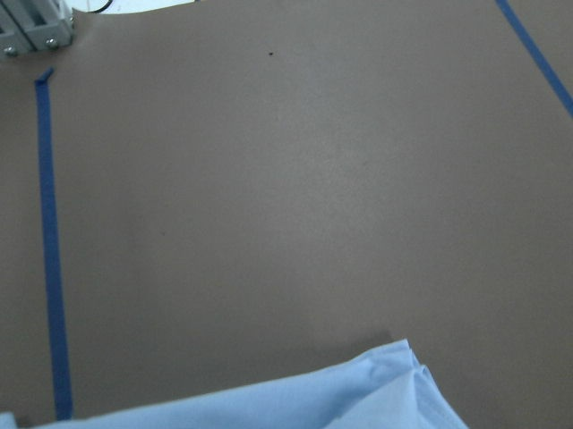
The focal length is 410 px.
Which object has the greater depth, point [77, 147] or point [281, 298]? point [77, 147]
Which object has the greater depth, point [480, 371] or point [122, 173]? point [122, 173]
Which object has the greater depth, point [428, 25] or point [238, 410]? point [428, 25]
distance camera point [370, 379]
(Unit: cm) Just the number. 24.3
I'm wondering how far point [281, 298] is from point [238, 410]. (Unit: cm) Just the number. 6.9
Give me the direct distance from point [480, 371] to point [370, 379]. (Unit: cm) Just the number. 6.7
